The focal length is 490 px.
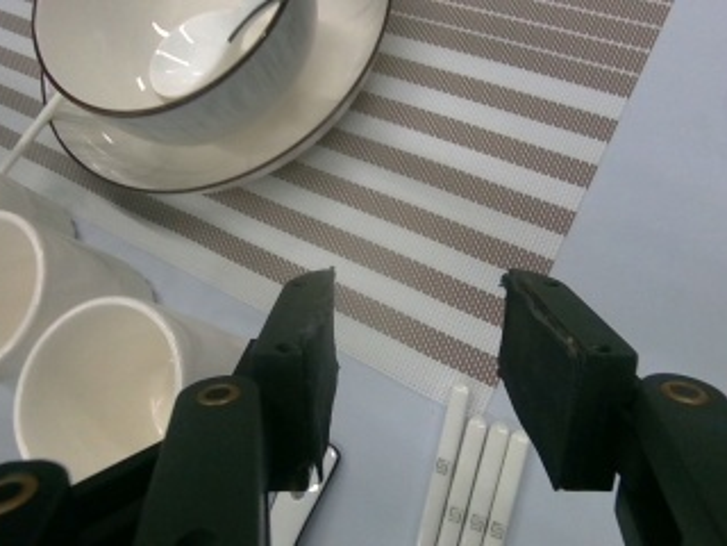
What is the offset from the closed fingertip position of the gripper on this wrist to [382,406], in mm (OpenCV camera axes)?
(-3, 45, 88)

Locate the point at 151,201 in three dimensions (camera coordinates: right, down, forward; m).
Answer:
(-0.109, -0.037, 0.255)

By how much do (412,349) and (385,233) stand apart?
5.3cm

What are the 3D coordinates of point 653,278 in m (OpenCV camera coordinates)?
(0.112, 0.002, 0.188)

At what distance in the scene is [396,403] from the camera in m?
0.199

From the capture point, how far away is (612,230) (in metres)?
0.196

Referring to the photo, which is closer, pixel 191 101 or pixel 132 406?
pixel 191 101

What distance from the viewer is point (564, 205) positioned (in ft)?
0.667

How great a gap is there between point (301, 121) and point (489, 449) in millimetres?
166

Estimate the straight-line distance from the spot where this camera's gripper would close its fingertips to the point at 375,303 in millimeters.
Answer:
100

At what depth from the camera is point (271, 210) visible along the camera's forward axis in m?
0.236

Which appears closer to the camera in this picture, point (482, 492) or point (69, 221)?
point (482, 492)

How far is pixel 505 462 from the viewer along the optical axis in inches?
7.02

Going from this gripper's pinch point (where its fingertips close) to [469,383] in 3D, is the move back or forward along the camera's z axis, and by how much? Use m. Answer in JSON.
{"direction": "forward", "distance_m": 0.082}

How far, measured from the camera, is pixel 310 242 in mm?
227

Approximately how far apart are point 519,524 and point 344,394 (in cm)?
8.1

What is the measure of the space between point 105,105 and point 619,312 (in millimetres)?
226

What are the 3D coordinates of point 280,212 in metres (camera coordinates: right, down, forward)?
(-0.039, -0.028, 0.235)

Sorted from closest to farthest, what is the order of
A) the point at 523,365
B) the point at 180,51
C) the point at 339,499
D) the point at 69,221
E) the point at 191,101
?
1. the point at 523,365
2. the point at 191,101
3. the point at 339,499
4. the point at 180,51
5. the point at 69,221

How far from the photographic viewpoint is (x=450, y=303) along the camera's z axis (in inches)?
8.03

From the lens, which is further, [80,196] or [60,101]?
[80,196]

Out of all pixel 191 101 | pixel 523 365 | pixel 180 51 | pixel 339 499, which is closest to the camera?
pixel 523 365

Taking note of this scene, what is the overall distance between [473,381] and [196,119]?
14.5cm

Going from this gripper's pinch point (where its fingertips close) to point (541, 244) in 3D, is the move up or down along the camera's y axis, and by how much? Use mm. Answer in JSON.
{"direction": "up", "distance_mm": 20}

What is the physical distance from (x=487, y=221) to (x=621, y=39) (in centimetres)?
10.3

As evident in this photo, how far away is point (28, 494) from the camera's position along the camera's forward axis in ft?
0.182

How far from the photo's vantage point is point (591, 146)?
20.7 cm
